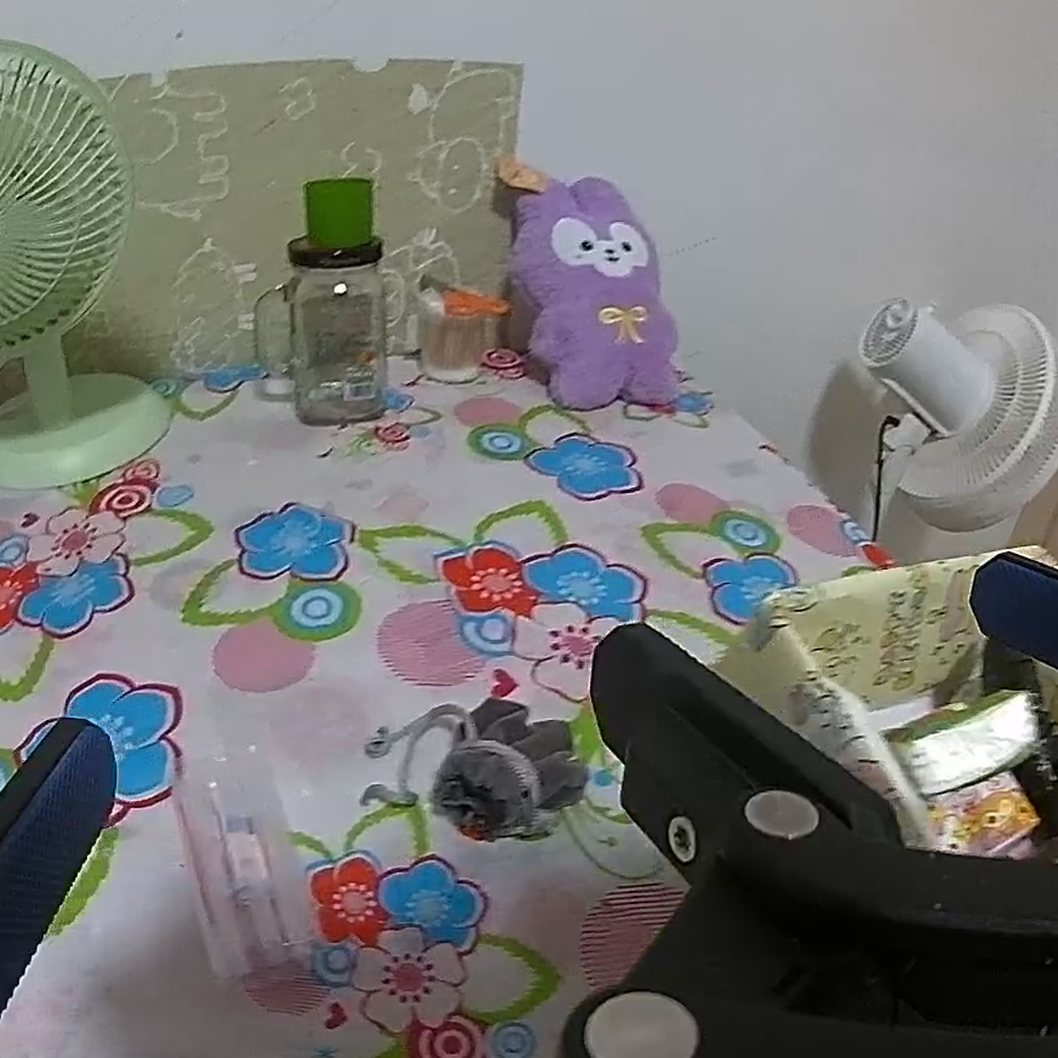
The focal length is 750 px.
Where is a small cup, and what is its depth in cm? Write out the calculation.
Position in the image: (455, 339)
Edges: (419, 334), (499, 334)
Size in pixels = 499 - 419 = 80 px
Actual size ~ 7.2 cm
Distance = focal length * actual size / size in pixels = 750 * 7.2 / 80 = 67.5 cm
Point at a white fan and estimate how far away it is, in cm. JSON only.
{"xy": [956, 418], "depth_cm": 67.7}
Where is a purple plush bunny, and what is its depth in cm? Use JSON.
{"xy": [595, 297], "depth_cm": 59.2}
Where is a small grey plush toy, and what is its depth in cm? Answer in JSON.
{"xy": [493, 766], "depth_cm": 26.9}
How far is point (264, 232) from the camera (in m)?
0.62
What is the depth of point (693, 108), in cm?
63.1
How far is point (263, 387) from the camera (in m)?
0.65
